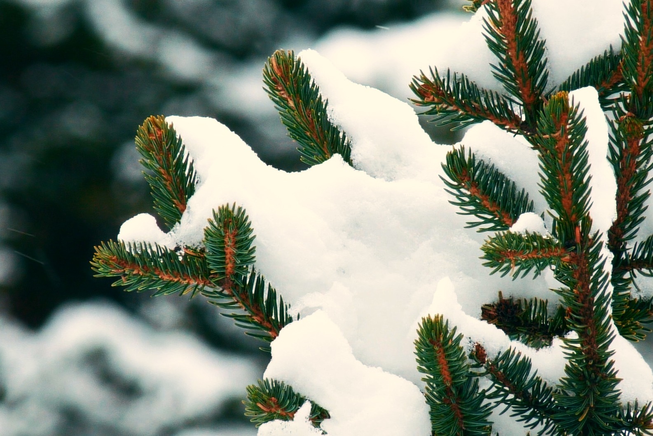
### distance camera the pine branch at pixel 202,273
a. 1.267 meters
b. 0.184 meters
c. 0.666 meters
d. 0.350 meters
d. 0.350 meters

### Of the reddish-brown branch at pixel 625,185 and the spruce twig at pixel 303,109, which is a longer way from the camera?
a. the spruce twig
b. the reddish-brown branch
a. the spruce twig

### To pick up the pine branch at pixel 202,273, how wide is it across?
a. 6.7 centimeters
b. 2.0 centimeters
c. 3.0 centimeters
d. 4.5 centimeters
d. 4.5 centimeters

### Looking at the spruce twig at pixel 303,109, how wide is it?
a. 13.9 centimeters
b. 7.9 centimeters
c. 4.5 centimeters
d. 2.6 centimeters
d. 2.6 centimeters

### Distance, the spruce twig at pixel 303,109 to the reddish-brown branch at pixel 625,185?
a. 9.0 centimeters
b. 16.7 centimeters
b. 16.7 centimeters

